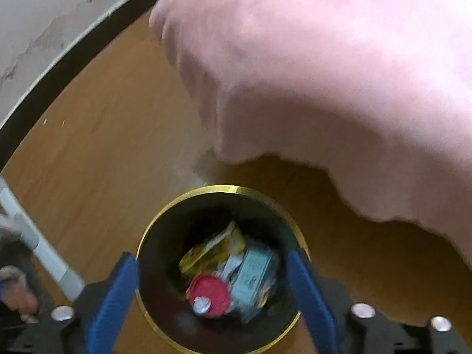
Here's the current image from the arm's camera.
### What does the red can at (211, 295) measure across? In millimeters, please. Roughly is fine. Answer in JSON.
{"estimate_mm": 90}

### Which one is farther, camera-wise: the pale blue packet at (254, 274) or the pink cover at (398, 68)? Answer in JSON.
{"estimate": "pale blue packet"}

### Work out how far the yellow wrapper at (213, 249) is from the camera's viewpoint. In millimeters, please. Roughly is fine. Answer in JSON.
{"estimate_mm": 531}

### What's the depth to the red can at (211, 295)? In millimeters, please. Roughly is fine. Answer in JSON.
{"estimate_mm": 519}

